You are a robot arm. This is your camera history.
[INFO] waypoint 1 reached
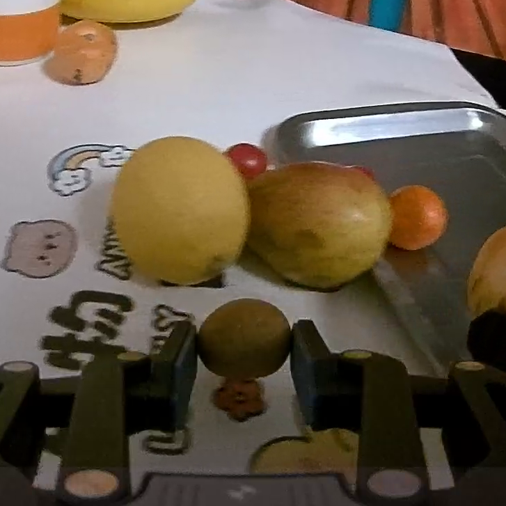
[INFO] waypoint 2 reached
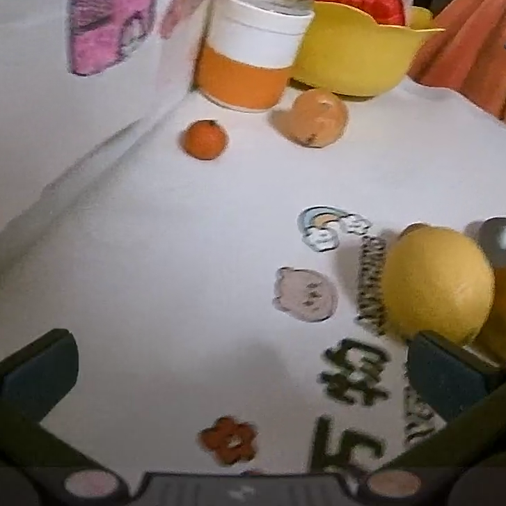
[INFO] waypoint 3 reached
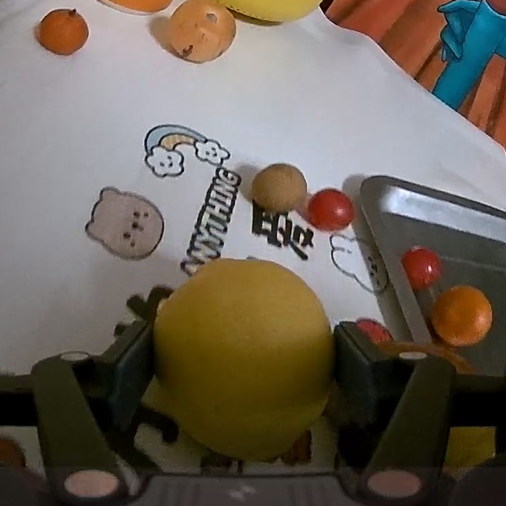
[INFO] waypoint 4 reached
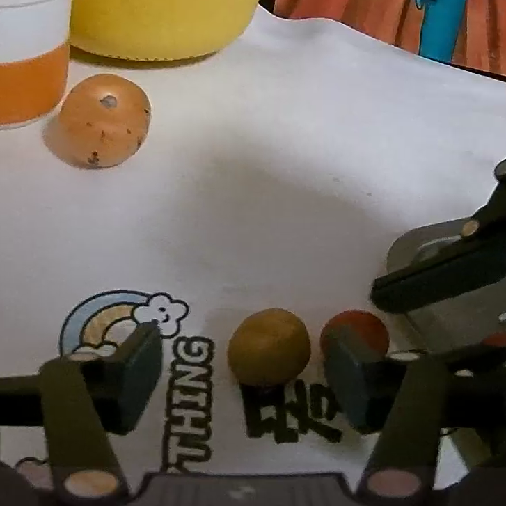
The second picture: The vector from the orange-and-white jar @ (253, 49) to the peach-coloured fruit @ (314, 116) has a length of 73 mm.
